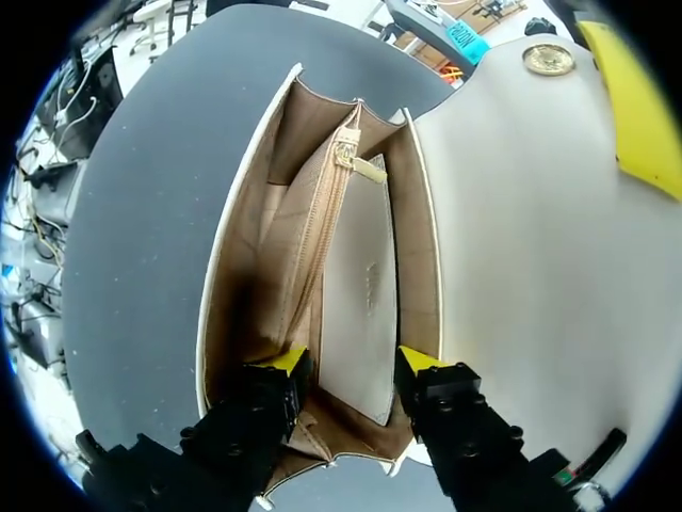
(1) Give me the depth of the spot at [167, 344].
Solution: Around 124 millimeters
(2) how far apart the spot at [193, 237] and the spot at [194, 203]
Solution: Around 29 millimeters
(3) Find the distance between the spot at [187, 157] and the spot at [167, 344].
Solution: Around 159 millimeters
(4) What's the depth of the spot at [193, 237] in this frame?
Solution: Around 146 millimeters
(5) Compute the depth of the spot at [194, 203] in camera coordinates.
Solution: Around 147 millimeters
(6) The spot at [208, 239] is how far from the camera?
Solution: Around 152 millimeters
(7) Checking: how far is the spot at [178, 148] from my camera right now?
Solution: Around 140 millimeters
